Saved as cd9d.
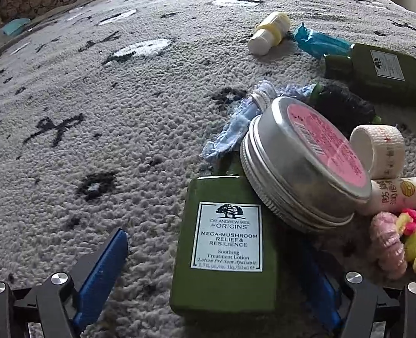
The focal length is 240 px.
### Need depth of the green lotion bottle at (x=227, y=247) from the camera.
8.5 centimetres.

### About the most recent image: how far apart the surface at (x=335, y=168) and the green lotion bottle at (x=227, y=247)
5.1 centimetres.

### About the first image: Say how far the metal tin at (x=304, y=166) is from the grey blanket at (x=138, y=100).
16.2 centimetres.

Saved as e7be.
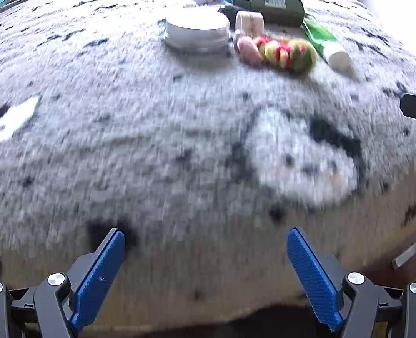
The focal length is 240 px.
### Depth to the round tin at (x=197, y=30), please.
19.5 centimetres.

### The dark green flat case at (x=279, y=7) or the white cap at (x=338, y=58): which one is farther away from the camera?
The dark green flat case.

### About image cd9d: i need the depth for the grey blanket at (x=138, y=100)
19.8 centimetres.

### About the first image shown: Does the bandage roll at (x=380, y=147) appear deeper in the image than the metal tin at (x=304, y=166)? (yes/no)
Yes.

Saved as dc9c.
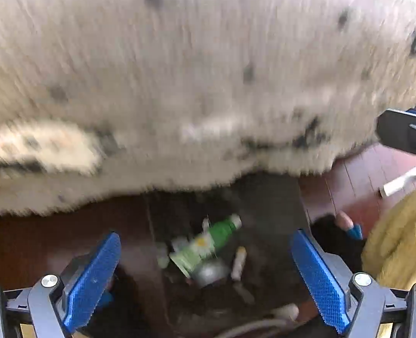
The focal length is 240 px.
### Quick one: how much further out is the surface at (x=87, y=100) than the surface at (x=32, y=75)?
2.4 centimetres.

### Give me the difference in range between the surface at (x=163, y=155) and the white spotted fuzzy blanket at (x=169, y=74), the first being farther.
6.1 centimetres.

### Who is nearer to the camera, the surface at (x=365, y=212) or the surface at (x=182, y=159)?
The surface at (x=182, y=159).

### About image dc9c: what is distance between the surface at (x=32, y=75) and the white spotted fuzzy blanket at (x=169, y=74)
6.7 centimetres.

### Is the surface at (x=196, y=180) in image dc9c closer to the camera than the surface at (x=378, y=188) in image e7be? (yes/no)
No.

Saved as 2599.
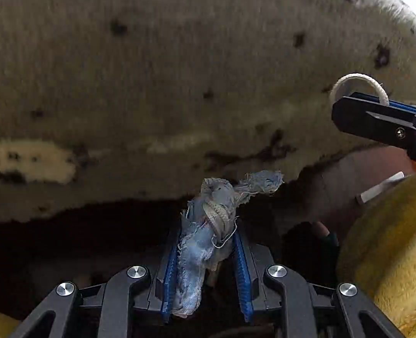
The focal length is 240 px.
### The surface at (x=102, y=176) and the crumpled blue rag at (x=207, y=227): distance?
10.9 centimetres.

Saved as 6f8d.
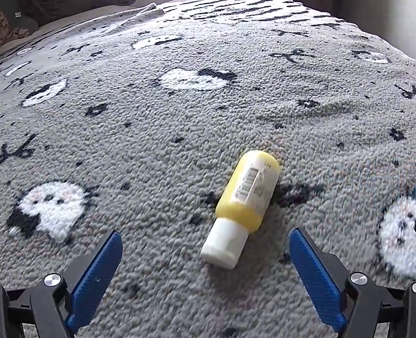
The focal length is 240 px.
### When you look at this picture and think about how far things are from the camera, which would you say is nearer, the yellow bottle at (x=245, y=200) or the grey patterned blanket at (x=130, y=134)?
The yellow bottle.

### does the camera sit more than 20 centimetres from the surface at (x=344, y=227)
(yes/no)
No.

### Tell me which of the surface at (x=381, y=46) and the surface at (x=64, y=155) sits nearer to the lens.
The surface at (x=64, y=155).

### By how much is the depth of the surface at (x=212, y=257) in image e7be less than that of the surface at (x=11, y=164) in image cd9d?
5.1 centimetres.

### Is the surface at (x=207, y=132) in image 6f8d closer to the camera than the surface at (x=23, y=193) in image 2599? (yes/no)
No.

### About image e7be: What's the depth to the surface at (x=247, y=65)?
20.0 centimetres.

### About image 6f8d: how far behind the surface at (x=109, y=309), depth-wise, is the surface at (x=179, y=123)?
11.1 centimetres.

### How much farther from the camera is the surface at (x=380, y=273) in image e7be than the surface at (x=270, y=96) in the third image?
41.6 centimetres.

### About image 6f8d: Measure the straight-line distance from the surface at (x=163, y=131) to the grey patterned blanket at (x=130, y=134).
3.5 centimetres.

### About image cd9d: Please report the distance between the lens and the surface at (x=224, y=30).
27.6 centimetres.

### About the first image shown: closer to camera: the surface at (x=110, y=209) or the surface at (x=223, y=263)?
The surface at (x=223, y=263).

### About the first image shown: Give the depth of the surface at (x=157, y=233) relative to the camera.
11.8 centimetres.

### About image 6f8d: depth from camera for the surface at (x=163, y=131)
22.5 centimetres.

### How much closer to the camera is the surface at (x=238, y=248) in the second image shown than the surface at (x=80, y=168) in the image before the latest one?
2.7 centimetres.

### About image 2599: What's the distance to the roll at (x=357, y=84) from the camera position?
10.7 centimetres.

